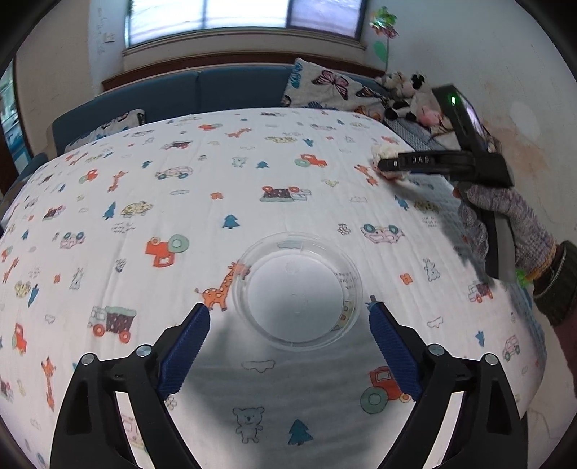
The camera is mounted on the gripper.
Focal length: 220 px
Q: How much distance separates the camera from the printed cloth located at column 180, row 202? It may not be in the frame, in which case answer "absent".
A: 22.0 cm
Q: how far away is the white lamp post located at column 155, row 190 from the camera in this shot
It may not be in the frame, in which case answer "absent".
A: absent
